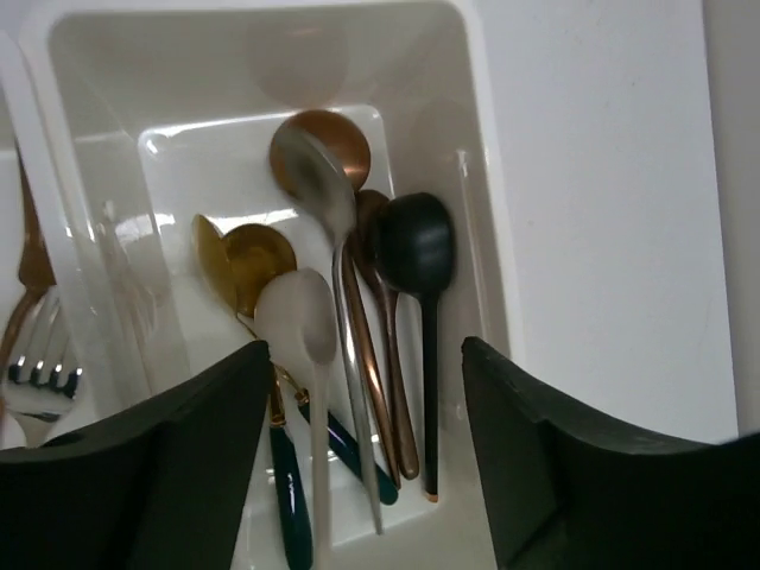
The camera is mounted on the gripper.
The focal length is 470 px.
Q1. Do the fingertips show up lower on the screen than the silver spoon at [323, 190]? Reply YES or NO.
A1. YES.

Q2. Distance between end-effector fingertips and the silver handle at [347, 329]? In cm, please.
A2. The silver handle at [347, 329] is 9.7 cm away.

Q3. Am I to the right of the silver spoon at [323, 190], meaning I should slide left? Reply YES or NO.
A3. YES.

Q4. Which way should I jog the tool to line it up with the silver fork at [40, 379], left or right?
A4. Left!

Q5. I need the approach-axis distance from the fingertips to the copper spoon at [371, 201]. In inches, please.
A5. It's 4.1 in.

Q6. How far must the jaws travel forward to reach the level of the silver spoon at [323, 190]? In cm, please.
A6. Approximately 9.6 cm.

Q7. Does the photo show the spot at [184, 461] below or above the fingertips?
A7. The spot at [184, 461] appears below the fingertips in the photo.

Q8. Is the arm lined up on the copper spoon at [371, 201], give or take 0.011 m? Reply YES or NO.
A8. NO.

